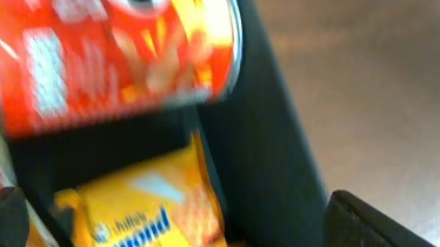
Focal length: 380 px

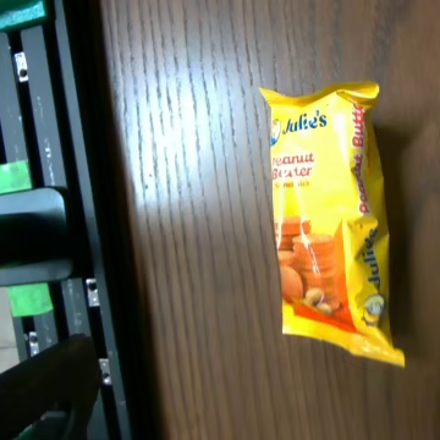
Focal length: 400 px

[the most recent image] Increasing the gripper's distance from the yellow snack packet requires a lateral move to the left.
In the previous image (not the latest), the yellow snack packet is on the left.
